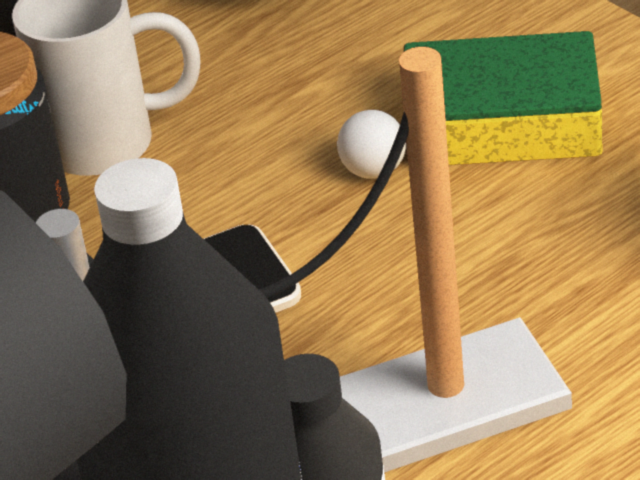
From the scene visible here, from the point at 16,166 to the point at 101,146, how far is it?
85 mm

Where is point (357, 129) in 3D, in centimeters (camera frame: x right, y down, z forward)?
(2.2, -6.3, 124.4)

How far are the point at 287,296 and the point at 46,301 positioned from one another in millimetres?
534

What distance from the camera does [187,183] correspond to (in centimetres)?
128.1

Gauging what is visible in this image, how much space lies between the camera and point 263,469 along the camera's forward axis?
841mm

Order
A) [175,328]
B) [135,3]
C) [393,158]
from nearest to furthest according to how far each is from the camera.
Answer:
[175,328] → [393,158] → [135,3]

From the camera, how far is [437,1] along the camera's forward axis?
4.590 feet

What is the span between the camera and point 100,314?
664mm

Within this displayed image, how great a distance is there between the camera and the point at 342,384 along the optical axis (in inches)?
44.08

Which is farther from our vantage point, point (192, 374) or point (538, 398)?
point (538, 398)

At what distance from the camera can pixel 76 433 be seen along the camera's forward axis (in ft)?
2.21

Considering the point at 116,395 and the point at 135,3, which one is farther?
the point at 135,3

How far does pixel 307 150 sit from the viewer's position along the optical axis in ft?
4.25

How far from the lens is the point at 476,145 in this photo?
1.26 meters

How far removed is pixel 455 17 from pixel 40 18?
0.887 feet

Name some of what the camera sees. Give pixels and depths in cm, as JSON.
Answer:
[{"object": "mug", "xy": [99, 76], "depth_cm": 125.3}, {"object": "sponge", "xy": [520, 97], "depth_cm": 124.9}]

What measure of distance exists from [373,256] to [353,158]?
6.5 centimetres

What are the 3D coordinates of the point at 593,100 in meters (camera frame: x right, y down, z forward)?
(0.156, -0.080, 1.240)
